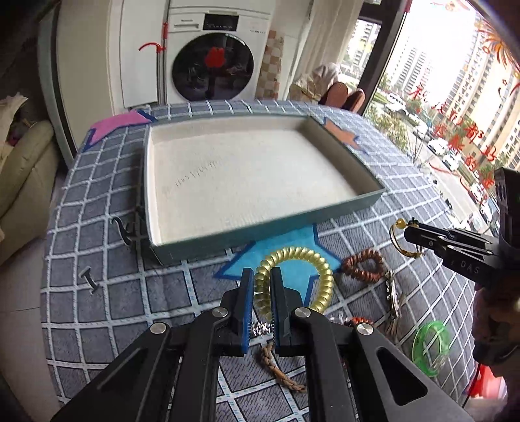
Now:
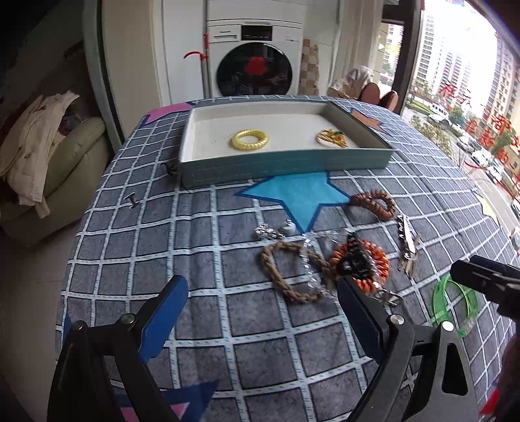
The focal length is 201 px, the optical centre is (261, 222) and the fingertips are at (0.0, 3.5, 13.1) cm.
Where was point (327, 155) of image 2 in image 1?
[316, 212]
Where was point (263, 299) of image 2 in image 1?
[271, 395]
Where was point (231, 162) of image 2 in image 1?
[210, 239]
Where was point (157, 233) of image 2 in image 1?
[135, 334]
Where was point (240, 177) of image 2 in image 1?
[217, 247]
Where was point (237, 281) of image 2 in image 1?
[242, 385]
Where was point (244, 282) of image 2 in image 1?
[250, 384]
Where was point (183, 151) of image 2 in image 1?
[149, 218]
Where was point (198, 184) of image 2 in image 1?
[168, 262]
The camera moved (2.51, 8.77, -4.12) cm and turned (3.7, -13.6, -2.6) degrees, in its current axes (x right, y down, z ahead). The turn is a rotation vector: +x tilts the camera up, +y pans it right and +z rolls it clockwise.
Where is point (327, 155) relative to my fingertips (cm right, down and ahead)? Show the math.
In image 1: (316, 212)
Lens distortion: too large to triangulate
Depth ≈ 22.3 cm
Right of the camera ≈ 7.9 cm
Down from the camera ≈ -8.1 cm
Offset = (right, down, depth) − fingertips = (7.9, -8.1, 22.3) − (0.0, 3.5, 13.1) = (7.9, -11.6, 9.2) cm
Between the fingers? no
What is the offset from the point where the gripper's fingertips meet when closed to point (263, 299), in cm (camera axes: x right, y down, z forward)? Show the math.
In image 1: (271, 395)
Lens distortion: too large to triangulate
Depth ≈ 14.3 cm
Right of the camera ≈ 0.1 cm
Down from the camera ≈ 5.8 cm
Offset = (right, down, depth) − fingertips = (0.1, 5.8, 14.3) − (0.0, 3.5, 13.1) = (0.1, 2.3, 1.2) cm
Between the fingers? no
